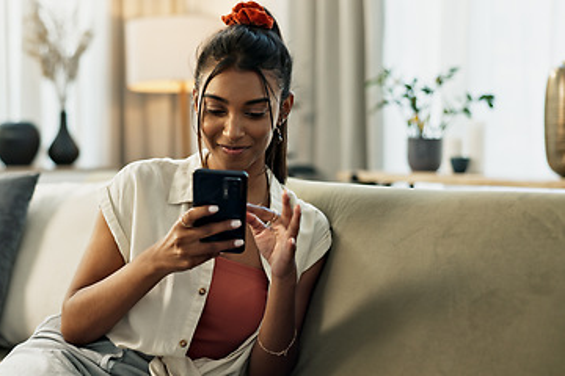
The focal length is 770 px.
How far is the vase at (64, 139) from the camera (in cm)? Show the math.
Opposite edges: (66, 111), (50, 159)
True size ≈ 24.6 cm
Size in pixels = √((66 - 50)² + (159 - 111)²) = 51 px
Distance from the camera = focal length × true size / size in pixels = 770 × 24.6 / 51 = 371.4 cm
